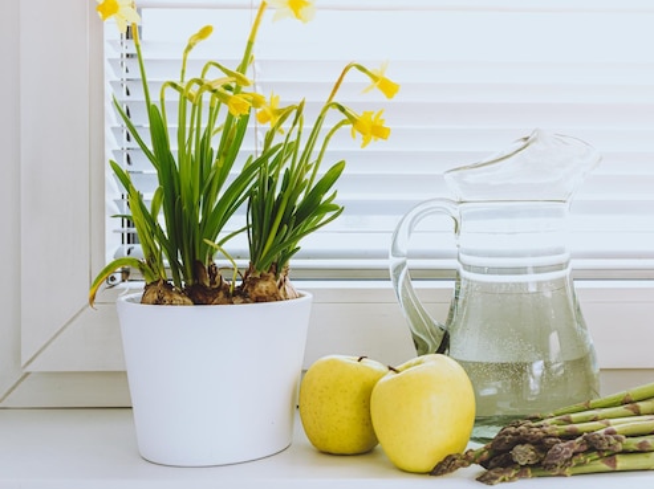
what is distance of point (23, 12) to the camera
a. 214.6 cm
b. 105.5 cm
b. 105.5 cm
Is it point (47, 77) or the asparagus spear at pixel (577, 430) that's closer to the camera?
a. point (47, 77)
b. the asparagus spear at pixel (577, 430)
b. the asparagus spear at pixel (577, 430)
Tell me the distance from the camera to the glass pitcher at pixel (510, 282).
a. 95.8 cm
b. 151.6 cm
a. 95.8 cm
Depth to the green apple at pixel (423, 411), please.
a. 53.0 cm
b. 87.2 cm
b. 87.2 cm
